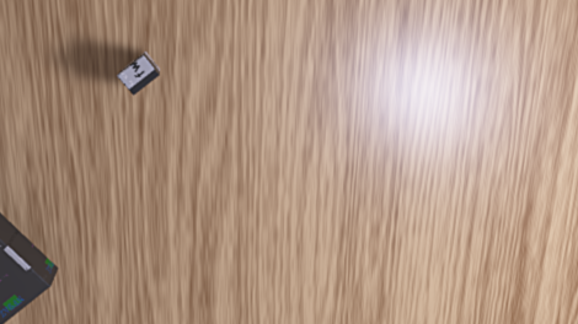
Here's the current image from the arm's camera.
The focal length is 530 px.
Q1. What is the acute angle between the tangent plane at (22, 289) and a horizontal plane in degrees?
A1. 0°

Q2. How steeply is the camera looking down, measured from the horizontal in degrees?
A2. 70°

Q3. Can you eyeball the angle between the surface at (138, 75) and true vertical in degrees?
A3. 90°

